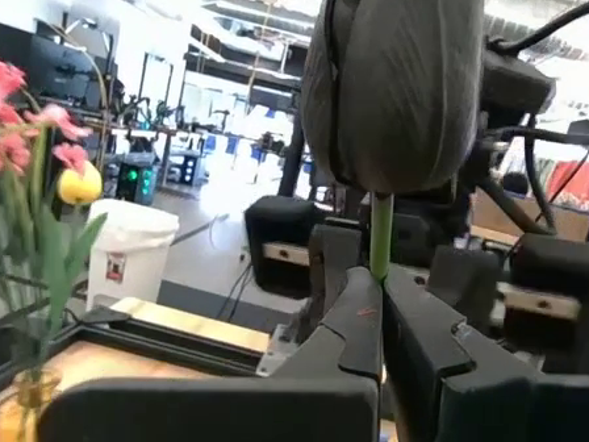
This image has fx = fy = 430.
The depth of the thin green stem seen at (380,238) is 10 centimetres.
The dark-headed flower seen at (395,79) is at a depth of 8 centimetres.
The camera is separated from the point at (229,178) by 543 centimetres.
The camera is separated from the point at (74,346) by 69 centimetres.
The estimated depth of the point at (424,146) from the camera is 8 centimetres.
Of the point at (409,66) and the point at (149,363), the camera is closer to the point at (409,66).
From the look of it, the point at (13,11) is 473 centimetres from the camera.
